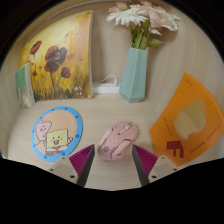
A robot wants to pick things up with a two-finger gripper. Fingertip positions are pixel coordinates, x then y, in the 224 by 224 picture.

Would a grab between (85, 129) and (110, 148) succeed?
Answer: No

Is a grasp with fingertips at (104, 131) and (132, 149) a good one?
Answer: Yes

